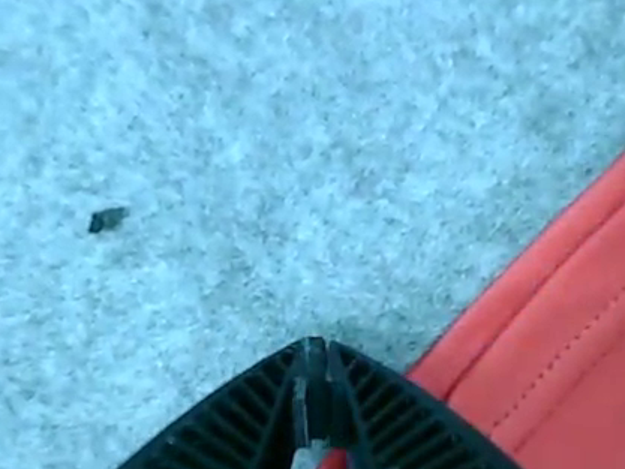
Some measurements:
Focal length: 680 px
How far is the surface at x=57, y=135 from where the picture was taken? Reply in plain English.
Close to 0.119 m.

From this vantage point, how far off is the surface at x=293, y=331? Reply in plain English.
Maybe 0.125 m.

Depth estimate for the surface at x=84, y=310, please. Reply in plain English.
Close to 0.126 m.

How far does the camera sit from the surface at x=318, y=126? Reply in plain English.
I'd say 0.117 m.

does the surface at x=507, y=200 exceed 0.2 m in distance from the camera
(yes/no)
no

